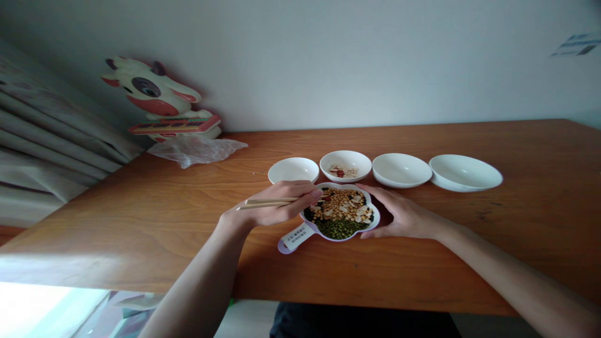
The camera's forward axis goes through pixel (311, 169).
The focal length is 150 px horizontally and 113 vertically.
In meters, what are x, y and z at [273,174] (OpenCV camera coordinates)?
(-0.088, 0.015, 0.337)

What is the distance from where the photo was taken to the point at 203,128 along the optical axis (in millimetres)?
464

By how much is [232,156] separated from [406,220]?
0.513 meters

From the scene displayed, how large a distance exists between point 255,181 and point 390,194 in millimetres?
320

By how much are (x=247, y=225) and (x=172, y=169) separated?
45.6 centimetres

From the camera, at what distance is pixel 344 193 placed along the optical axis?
0.319 metres

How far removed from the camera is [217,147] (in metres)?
0.451

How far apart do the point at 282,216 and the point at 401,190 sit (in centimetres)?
27.7

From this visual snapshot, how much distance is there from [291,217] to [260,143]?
43.0 centimetres

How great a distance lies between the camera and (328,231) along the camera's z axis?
0.249m

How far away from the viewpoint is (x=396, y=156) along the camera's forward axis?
33.4 centimetres

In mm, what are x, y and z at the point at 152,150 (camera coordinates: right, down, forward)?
(-453, -72, 414)

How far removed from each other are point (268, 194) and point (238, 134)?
1.639 feet

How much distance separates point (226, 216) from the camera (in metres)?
0.208

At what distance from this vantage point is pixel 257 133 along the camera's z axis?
589mm

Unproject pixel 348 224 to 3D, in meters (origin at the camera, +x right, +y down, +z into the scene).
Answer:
(0.066, 0.131, 0.264)

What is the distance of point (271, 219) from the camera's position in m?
0.198

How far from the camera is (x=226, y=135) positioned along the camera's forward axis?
58.0 cm
